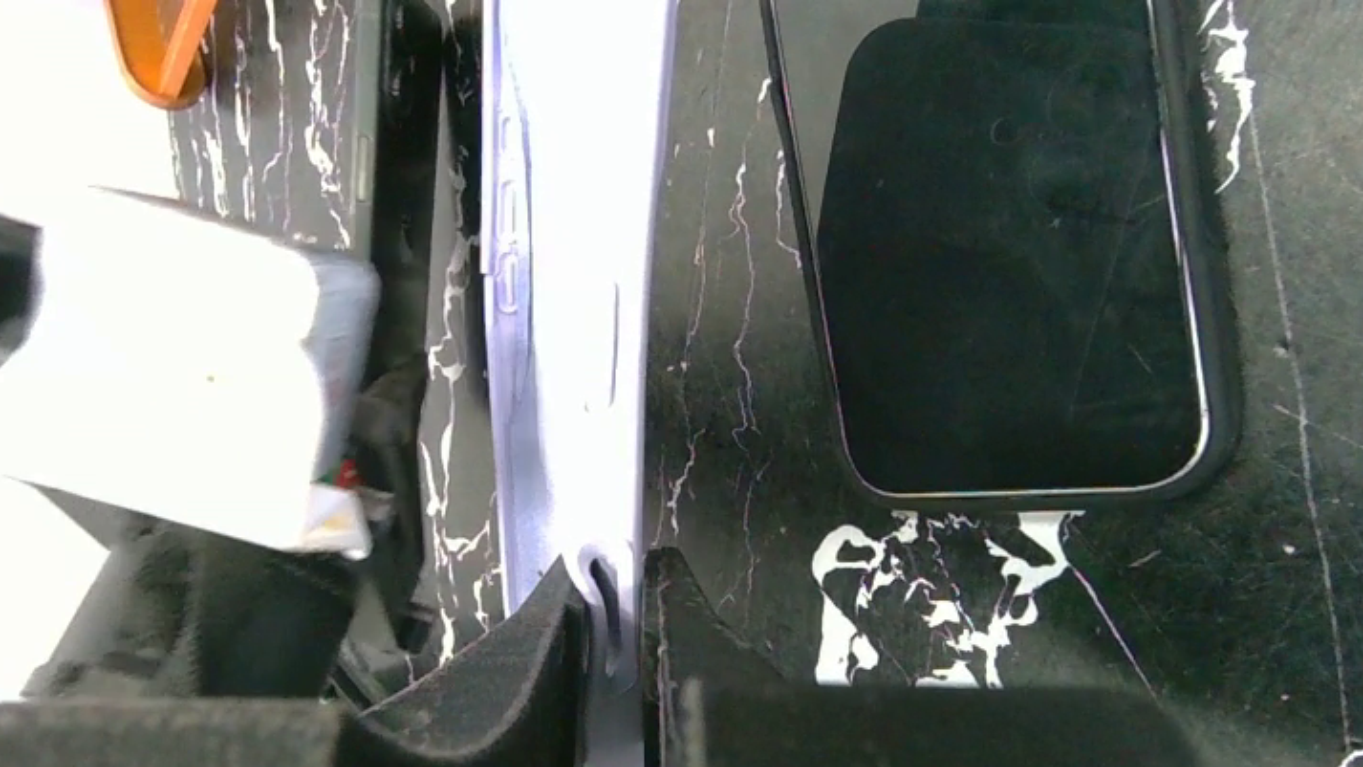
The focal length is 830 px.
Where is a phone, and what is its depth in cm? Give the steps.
Location: (996, 123)
Edges: (805, 268), (1215, 218)
Size in pixels = sqrt((1215 - 805)^2 + (268 - 218)^2) = 413 px
True size ≈ 7.5 cm
Distance from the camera = focal length * true size / size in pixels = 830 * 7.5 / 413 = 15.1 cm
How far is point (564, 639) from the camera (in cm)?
9.9
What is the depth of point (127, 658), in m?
0.17
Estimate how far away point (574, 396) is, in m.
0.15
